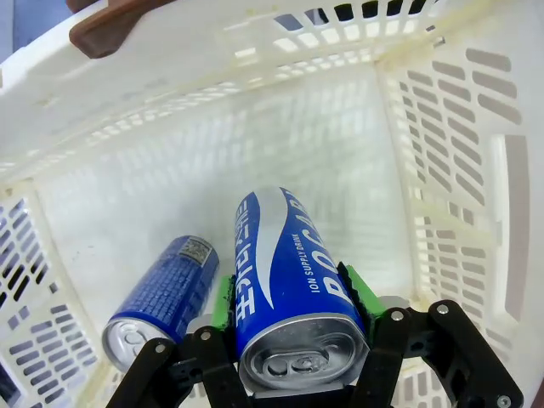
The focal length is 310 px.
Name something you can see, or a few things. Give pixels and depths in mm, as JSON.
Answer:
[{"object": "blue-and-white can", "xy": [285, 256], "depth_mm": 135}]

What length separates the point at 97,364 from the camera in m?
0.286

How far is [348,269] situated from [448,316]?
2.25 inches

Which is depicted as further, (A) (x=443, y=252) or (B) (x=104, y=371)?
(B) (x=104, y=371)

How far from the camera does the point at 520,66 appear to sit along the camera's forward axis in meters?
0.081

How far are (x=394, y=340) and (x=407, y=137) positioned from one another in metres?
0.192

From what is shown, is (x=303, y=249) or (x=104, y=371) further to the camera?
(x=104, y=371)

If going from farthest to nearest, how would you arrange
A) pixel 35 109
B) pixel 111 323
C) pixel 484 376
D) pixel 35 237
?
pixel 35 237 > pixel 111 323 > pixel 35 109 > pixel 484 376

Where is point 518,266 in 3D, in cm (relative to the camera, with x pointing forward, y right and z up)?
(12.0, 12.1, -2.5)

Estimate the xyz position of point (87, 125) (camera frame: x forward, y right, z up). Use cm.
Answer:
(15.3, -11.3, 5.5)

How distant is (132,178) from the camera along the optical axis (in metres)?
0.256

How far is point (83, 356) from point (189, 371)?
0.273m

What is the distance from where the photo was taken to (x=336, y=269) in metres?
0.136

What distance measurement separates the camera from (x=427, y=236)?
0.803 ft

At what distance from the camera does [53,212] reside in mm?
261

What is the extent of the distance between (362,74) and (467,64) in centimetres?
13.0

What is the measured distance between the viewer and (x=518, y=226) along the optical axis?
0.375ft

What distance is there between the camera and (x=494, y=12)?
0.079 meters
